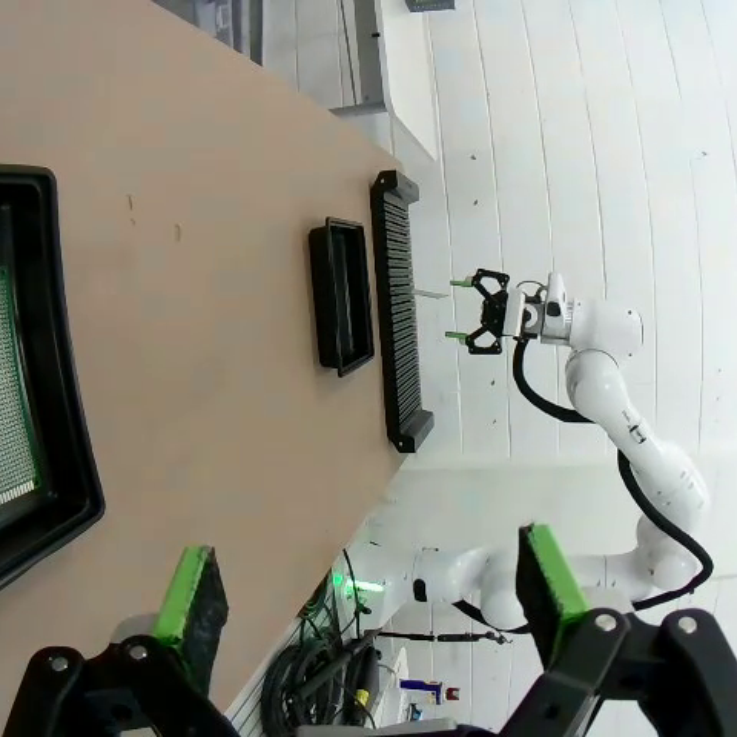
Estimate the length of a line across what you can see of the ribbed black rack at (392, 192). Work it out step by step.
True size ≈ 47.5 cm
Opposite edges: (392, 170), (411, 452)
Size in the image = √((411 - 392)² + (452 - 170)²) = 283 px
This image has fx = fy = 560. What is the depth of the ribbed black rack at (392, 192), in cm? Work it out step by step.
Depth = focal length · true size / size in the image = 560 · 47.5 / 283 = 94.0 cm
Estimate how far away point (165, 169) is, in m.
0.37
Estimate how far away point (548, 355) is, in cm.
202.6
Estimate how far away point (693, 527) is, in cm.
84.1
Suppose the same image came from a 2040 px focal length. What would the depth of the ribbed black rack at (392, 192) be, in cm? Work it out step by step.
Depth = focal length · true size / size in the image = 2040 · 47.5 / 283 = 342.4 cm
